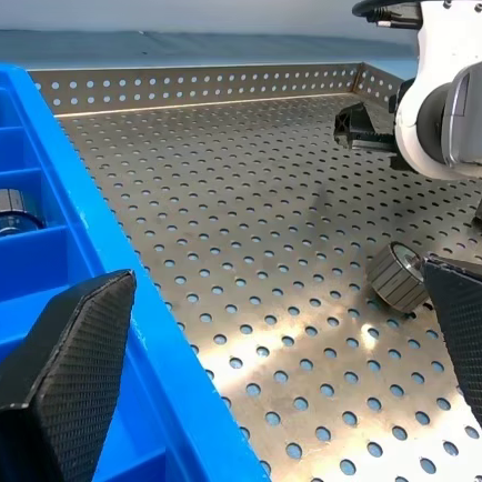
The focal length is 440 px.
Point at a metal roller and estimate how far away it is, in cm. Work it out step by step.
Position in the image: (393, 271)
Endpoints: (377, 254), (424, 301)
Apparent size = √((424 − 377)² + (301 − 254)²) = 66 px
Physical size ≈ 3.8 cm
Depth = focal length × physical size ÷ apparent size = 440 × 3.8 ÷ 66 = 25.3 cm
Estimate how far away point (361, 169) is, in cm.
40.4
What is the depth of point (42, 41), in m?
0.548
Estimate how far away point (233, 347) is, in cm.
22.0
